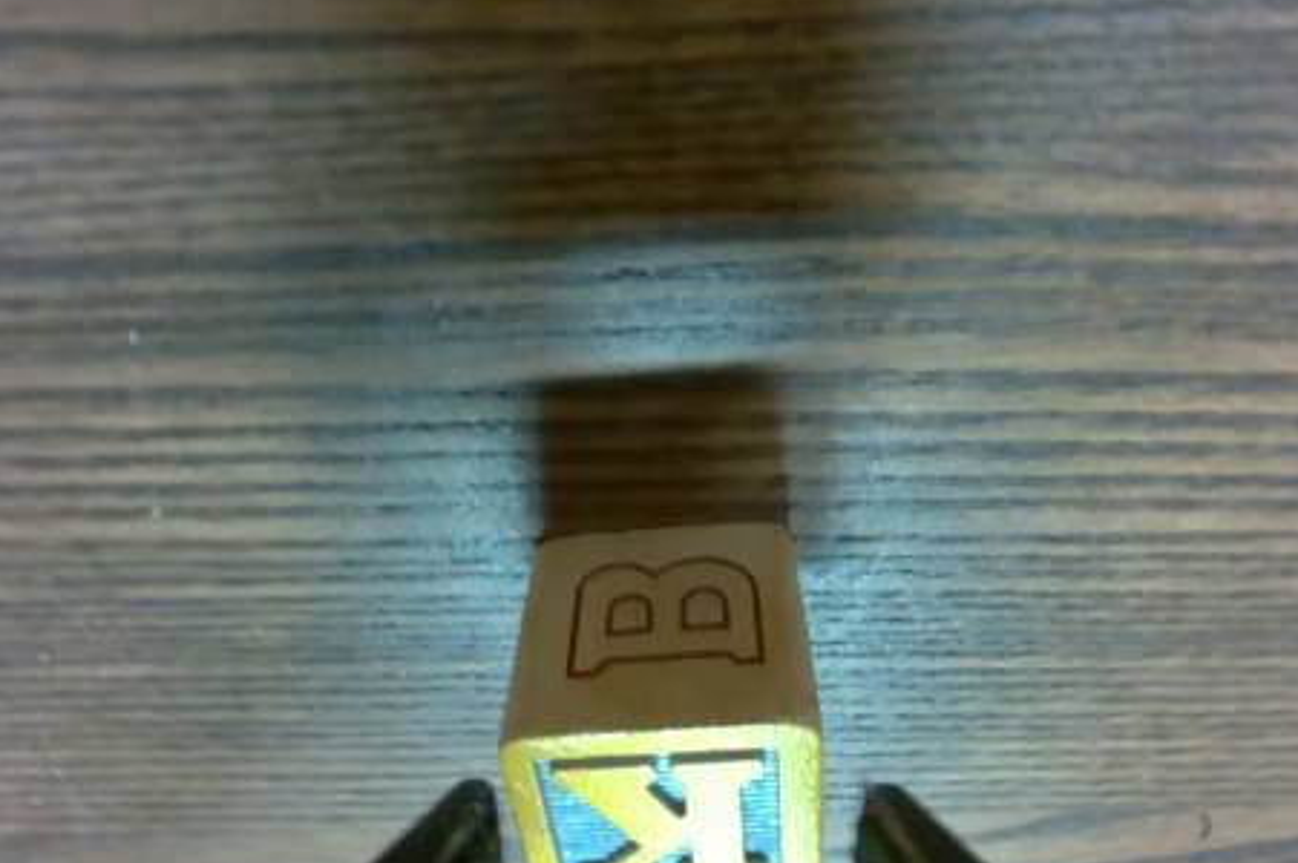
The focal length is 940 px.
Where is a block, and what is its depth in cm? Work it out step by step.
Location: (660, 720)
Opposite edges: (506, 728), (819, 713)
Span in the image = √((819 − 506)² + (728 − 713)²) = 313 px
Physical span ≈ 2.9 cm
Depth = focal length × physical span / span in the image = 940 × 2.9 / 313 = 8.7 cm
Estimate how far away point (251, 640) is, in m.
0.12
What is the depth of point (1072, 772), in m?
0.13
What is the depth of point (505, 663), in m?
0.12
